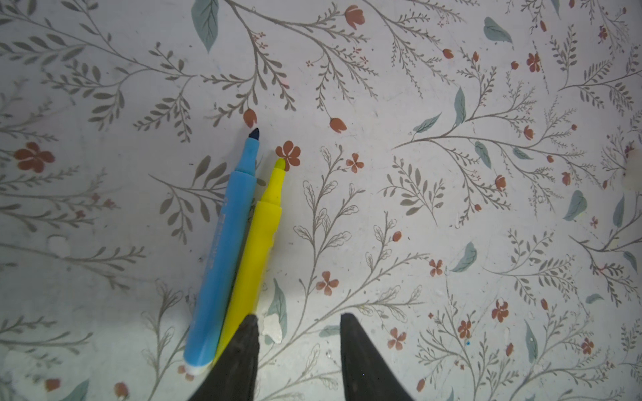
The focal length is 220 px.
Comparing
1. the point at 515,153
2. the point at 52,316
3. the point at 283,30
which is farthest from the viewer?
the point at 515,153

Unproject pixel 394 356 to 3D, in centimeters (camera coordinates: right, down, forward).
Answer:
(6.2, 10.0, 15.1)

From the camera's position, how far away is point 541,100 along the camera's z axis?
0.644 feet

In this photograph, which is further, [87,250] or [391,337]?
[391,337]

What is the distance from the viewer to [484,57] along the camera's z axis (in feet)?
0.602

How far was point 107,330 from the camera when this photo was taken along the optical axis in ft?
0.376

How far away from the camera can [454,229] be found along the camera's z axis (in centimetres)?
16.8

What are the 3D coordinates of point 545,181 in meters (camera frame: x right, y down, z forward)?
(0.208, -0.013, 0.192)

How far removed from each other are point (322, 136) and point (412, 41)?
0.335 feet

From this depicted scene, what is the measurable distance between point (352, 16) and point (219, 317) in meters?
0.196

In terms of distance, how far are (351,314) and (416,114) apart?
14.3 centimetres

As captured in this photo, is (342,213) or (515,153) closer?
(342,213)

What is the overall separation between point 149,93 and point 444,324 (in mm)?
236

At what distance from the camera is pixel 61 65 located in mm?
116

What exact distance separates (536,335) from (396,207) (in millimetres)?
158

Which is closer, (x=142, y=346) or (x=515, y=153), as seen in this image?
(x=142, y=346)

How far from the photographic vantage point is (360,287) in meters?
0.148

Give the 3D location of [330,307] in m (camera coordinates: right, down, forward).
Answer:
(0.017, 0.065, 0.142)

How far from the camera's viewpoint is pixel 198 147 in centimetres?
12.9

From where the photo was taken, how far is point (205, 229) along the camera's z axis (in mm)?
127

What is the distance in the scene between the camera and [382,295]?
15.1 cm

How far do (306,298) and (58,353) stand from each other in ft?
0.412

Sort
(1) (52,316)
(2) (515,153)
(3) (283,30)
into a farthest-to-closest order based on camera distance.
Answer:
1. (2) (515,153)
2. (3) (283,30)
3. (1) (52,316)
